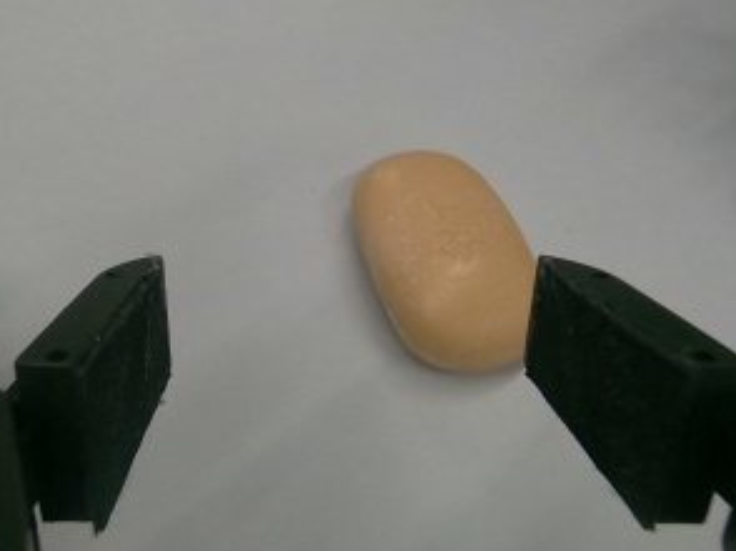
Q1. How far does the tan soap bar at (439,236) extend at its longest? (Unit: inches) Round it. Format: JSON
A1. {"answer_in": 3}

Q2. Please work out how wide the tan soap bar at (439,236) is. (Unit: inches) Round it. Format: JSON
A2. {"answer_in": 2}

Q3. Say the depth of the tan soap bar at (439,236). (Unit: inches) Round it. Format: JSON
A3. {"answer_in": 7}

